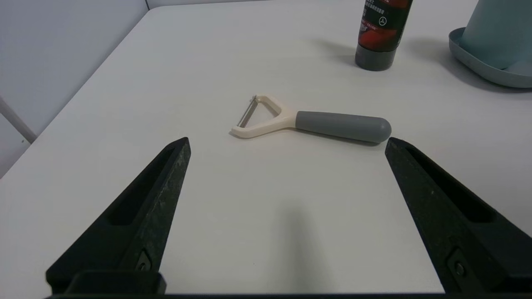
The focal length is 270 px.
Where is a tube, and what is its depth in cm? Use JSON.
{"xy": [383, 33], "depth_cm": 29.5}
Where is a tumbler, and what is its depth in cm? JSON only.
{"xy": [498, 35], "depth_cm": 28.9}
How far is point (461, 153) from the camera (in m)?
0.230
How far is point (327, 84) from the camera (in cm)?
31.6
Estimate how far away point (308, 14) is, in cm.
48.5
